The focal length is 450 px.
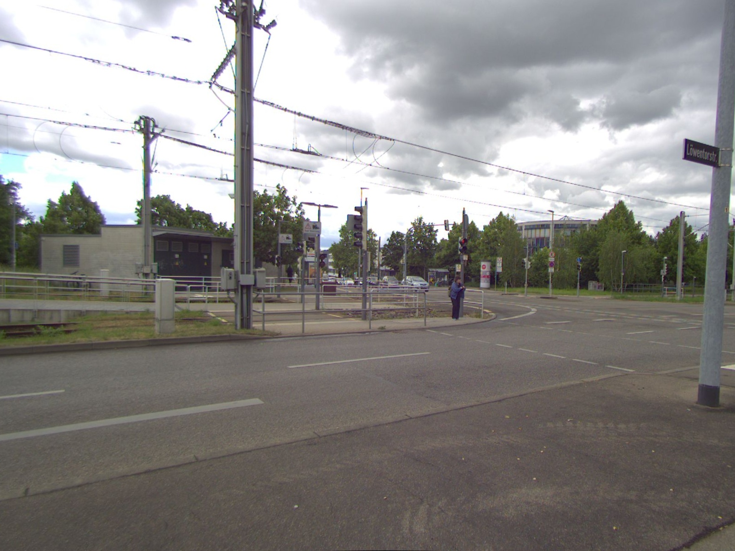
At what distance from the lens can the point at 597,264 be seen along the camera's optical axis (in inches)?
2150

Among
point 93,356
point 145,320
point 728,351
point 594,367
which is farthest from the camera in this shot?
point 145,320

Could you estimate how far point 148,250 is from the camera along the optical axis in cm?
2721

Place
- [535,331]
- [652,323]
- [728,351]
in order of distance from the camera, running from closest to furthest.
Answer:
[728,351], [535,331], [652,323]

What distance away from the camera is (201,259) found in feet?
104

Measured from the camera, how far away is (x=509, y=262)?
60853 millimetres

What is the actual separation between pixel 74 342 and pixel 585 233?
67.3m

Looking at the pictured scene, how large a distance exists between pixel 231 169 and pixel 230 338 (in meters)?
3.98

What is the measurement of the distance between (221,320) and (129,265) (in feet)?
59.0

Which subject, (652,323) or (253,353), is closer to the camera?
(253,353)

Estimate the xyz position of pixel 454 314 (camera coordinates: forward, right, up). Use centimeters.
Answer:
(1592, 309, -133)

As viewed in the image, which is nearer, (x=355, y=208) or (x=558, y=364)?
(x=558, y=364)

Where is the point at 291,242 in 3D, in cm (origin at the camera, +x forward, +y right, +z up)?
(3096, -514, 214)

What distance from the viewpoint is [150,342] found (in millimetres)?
9252

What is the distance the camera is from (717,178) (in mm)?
4750

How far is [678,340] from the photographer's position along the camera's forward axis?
10675 mm

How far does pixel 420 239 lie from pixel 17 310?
66.1 metres

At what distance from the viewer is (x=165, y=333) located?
972 cm

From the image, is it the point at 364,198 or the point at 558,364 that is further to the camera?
the point at 364,198

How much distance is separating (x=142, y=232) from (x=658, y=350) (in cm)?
2197

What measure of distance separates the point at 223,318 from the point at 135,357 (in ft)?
20.7

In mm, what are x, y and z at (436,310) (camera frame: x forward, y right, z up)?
(17713, 2744, -1314)

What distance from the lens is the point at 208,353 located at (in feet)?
27.1
